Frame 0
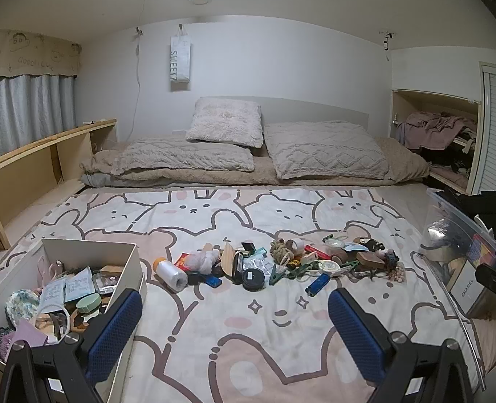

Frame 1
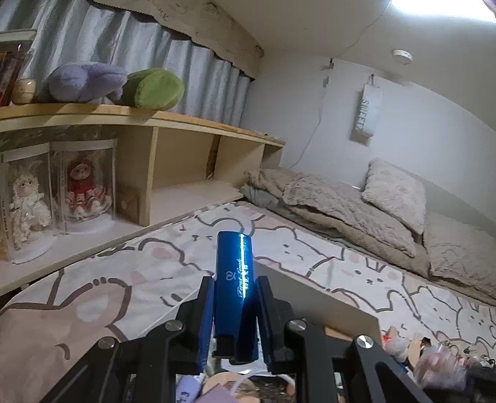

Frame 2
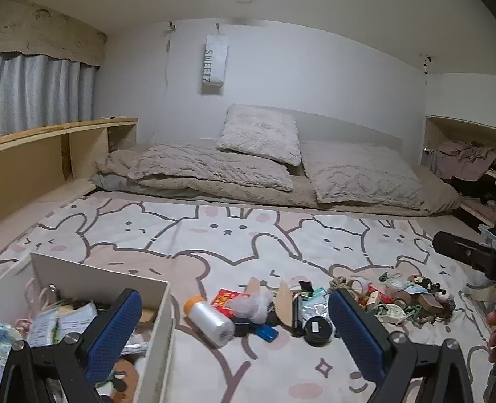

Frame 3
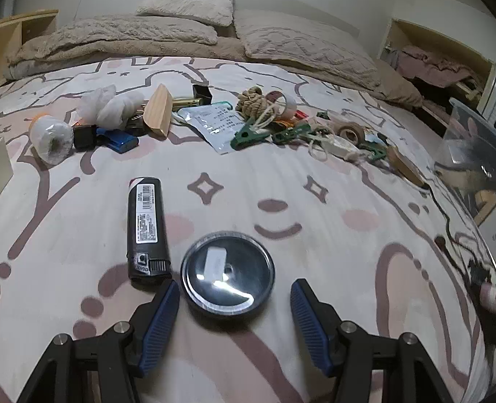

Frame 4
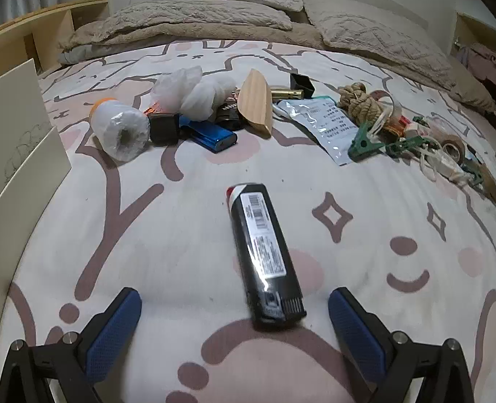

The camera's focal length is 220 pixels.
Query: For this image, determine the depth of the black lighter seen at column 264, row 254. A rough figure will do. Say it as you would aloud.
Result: Four inches
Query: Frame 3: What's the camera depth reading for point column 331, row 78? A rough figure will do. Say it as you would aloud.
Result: Thirty inches
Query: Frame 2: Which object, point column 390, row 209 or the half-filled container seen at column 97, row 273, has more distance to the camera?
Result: Point column 390, row 209
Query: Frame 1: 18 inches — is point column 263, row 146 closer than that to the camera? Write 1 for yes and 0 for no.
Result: 0
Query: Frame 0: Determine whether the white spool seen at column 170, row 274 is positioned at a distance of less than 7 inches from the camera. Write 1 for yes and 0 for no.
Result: 0
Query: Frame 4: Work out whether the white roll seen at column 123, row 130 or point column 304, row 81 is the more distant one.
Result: Point column 304, row 81
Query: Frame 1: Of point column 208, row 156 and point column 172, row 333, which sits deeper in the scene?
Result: Point column 208, row 156
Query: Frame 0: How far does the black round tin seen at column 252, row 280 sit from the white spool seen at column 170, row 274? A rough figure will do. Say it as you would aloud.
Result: Seven inches
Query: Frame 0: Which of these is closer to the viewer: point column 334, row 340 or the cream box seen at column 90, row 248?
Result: Point column 334, row 340
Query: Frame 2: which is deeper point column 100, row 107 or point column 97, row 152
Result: Point column 100, row 107
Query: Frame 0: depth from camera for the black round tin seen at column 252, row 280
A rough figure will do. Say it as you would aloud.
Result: Seventeen inches
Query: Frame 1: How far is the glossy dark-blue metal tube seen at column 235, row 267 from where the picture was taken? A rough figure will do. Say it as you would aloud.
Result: Five inches
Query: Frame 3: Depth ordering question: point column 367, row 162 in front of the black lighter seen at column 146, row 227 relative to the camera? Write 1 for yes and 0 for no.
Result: 0
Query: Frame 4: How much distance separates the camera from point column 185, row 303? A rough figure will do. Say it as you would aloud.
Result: Four inches
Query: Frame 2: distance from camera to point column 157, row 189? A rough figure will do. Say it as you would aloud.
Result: Thirty-two inches
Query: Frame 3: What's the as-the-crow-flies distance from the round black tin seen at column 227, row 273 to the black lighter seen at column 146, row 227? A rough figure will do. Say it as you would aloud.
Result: Two inches
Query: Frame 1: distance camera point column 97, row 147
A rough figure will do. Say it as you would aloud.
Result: Fifteen inches
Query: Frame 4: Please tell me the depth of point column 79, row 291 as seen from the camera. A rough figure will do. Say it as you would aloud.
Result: Three inches
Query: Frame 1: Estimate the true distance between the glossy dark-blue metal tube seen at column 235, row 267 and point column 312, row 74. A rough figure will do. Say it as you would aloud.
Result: Fifty-six inches
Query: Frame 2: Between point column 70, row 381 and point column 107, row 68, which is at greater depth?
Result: Point column 107, row 68
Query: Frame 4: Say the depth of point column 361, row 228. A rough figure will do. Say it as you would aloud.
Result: Five inches
